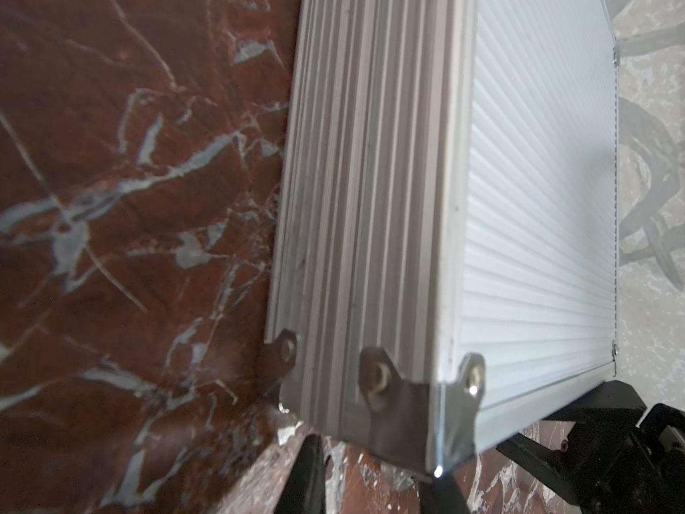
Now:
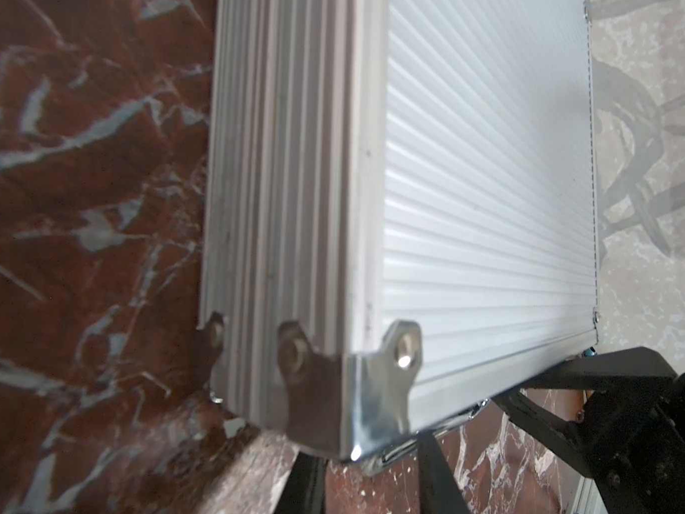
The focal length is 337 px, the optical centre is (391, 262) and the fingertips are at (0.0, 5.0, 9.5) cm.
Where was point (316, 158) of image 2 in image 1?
[405, 207]
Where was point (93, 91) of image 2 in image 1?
[195, 127]
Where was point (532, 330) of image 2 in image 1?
[565, 362]
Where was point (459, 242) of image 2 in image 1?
[513, 281]
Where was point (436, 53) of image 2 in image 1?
[501, 113]
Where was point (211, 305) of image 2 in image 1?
[281, 322]
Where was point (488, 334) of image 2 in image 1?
[531, 366]
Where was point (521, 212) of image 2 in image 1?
[560, 251]
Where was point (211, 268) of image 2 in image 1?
[282, 288]
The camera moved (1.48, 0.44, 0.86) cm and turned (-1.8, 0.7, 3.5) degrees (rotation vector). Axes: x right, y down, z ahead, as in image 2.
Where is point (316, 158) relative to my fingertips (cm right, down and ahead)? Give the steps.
Same point in image 1: (405, 207)
Lens distortion: small
Corrected for the turn = (405, 207) rotated by (1.8, -0.7, -3.5) degrees = (397, 195)
Disparity in x = 397 − 316 = 81 px
Pixels from centre = 397 − 391 = 6 px
Depth = (focal length × move right − pixels from centre × move ahead) / disparity = (337 × 1.48 − 6 × 0.86) / 81 = (498.76 − 5.16) / 81 = 493.6 / 81 = 6.1 cm
Right of the camera = (x − centre x) × depth / focal length = (316 − 391) × 6.1 / 337 = -1.4 cm
Down from the camera = (y − centre y) × depth / focal length = (158 − 262) × 6.1 / 337 = -1.9 cm
From the fingertips = (right, down, depth) − fingertips = (-1.4, -1.9, 6.1) − (0.0, 5.0, 9.5) = (-1.4, -6.9, -3.4) cm
If I closed now, would that point be between the fingertips? no
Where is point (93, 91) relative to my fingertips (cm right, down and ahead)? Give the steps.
Same point in image 1: (195, 127)
Lens distortion: small
Corrected for the turn = (195, 127) rotated by (1.8, -0.7, -3.5) degrees = (179, 126)
Disparity in x = 179 − 93 = 86 px
Pixels from centre = 179 − 391 = -212 px
Depth = (focal length × move right − pixels from centre × move ahead) / disparity = (337 × 1.48 − (-212) × 0.86) / 86 = (498.76 − (-182.32)) / 86 = 681.08 / 86 = 7.9 cm
Right of the camera ≈ -7.0 cm
Down from the camera ≈ -3.8 cm
From the fingertips = (right, down, depth) − fingertips = (-7.0, -3.8, 7.9) − (0.0, 5.0, 9.5) = (-7.0, -8.8, -1.6) cm
If I closed now, would that point be between the fingertips? no
